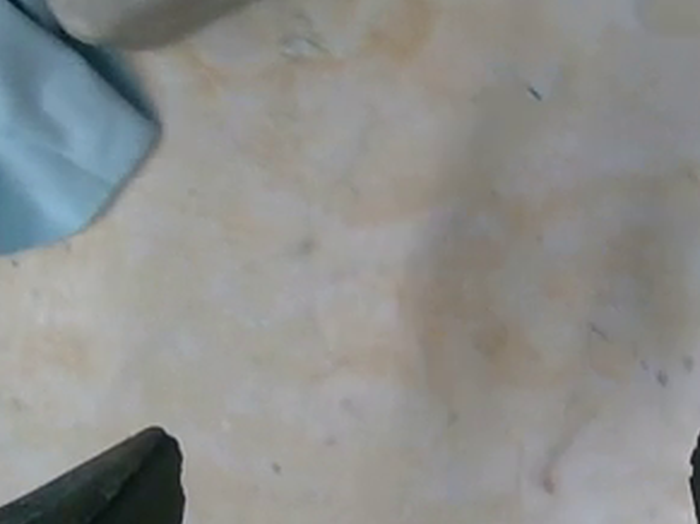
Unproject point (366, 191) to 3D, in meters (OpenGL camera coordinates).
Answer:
(0.005, 0.018, -0.239)

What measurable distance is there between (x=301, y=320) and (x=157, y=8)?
83mm

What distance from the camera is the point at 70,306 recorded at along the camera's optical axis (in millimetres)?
264

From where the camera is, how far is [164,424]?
26.2 centimetres

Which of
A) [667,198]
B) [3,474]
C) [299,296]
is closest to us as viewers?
[667,198]

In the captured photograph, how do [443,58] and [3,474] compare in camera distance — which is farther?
[3,474]

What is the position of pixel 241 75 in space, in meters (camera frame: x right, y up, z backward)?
(-0.026, 0.046, -0.243)

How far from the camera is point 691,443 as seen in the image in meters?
0.227

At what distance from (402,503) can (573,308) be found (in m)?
0.070

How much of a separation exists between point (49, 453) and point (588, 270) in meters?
0.158

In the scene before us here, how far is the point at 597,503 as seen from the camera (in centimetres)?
23.5

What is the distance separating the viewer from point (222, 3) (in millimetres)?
230

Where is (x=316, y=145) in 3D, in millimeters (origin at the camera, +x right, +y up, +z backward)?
(-8, 29, -241)

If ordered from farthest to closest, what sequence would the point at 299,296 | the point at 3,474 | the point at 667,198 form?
the point at 3,474 → the point at 299,296 → the point at 667,198

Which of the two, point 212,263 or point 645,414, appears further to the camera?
point 212,263

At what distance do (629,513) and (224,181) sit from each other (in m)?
0.134

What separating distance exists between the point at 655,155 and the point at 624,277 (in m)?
0.031

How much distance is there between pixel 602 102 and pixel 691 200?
0.032 meters

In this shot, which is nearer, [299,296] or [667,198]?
[667,198]

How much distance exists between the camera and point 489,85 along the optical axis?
0.228 metres

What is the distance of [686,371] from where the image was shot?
0.225 metres

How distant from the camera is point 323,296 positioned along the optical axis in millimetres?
246

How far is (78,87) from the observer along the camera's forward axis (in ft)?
0.783
